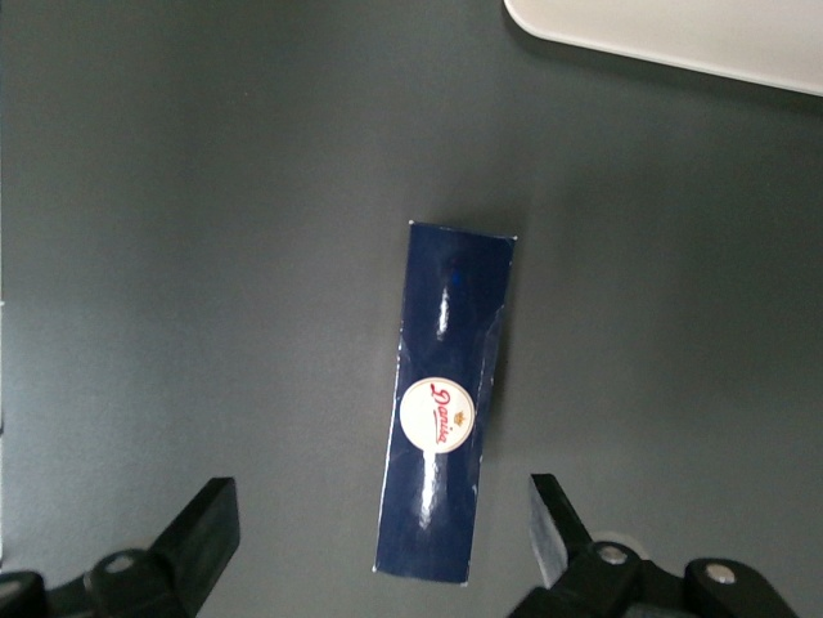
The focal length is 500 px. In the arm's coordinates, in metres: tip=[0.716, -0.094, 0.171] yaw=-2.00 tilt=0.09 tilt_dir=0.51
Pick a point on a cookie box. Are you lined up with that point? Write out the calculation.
Cookie box: pixel (445, 401)
Spot straight below the gripper: (391, 436)
Error right in the image ≈ 0.022 m
Error up in the image ≈ 0.015 m
Image right, in the arm's axes = (cos(yaw), sin(yaw)) = (cos(-2.00), sin(-2.00)) = (-0.416, -0.909)
Image up, in the arm's axes = (-sin(yaw), cos(yaw)) = (0.909, -0.416)
Move = error right · image right + error up · image up = 0.022 · (-0.416, -0.909) + 0.015 · (0.909, -0.416) = (0.004, -0.026) m
Goal = tip + move = (0.716, -0.094) + (0.004, -0.026) = (0.720, -0.120) m
Distance to move = √(0.004² + (-0.026)²) = 0.026 m
Lined up (within 0.02 m)? 0.026 ≥ 0.02, so no
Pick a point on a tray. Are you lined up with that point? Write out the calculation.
Tray: pixel (669, 32)
Spot straight below the gripper: (391, 436)
Error right in the image ≈ 0.146 m
Error up in the image ≈ 0.193 m
Image right, in the arm's axes = (cos(yaw), sin(yaw)) = (cos(-2.00), sin(-2.00)) = (-0.416, -0.909)
Image up, in the arm's axes = (-sin(yaw), cos(yaw)) = (0.909, -0.416)
Move = error right · image right + error up · image up = 0.146 · (-0.416, -0.909) + 0.193 · (0.909, -0.416) = (0.115, -0.213) m
Goal = tip + move = (0.716, -0.094) + (0.115, -0.213) = (0.831, -0.307) m
Distance to move = √(0.115² + (-0.213)²) = 0.242 m
Lined up (within 0.02 m)? 0.242 ≥ 0.02, so no
